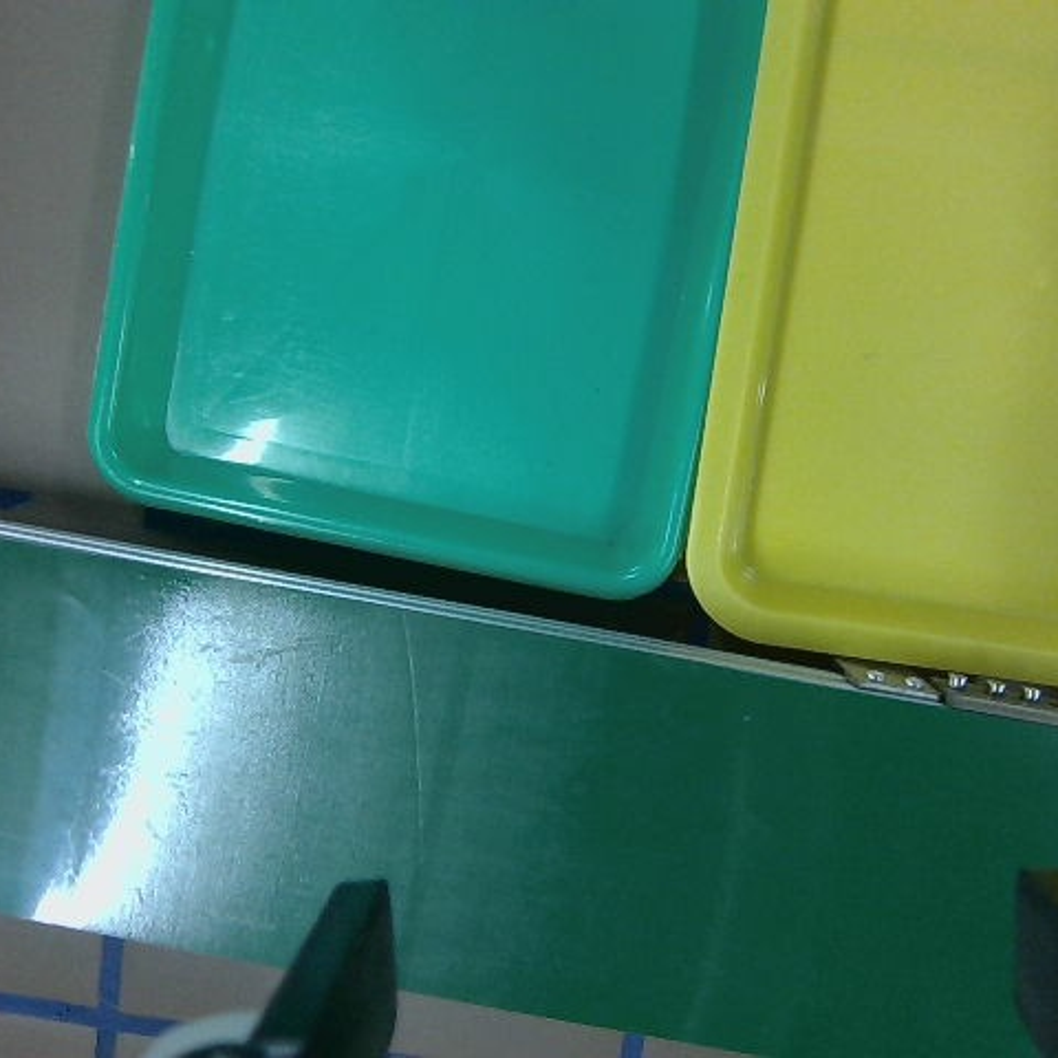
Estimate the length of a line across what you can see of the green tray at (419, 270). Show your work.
True size ≈ 24.6 cm
Edges: (121, 213), (720, 304)
Apparent size = √((720 - 121)² + (304 - 213)²) = 606 px
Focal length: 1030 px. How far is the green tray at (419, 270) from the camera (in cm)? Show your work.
Depth = focal length × true size / apparent size = 1030 × 24.6 / 606 = 41.8 cm
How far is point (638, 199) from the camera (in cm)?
43.1
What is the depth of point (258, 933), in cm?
39.7
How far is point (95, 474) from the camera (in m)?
0.450
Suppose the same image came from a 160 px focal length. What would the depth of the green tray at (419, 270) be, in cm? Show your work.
Depth = focal length × true size / apparent size = 160 × 24.6 / 606 = 6.5 cm
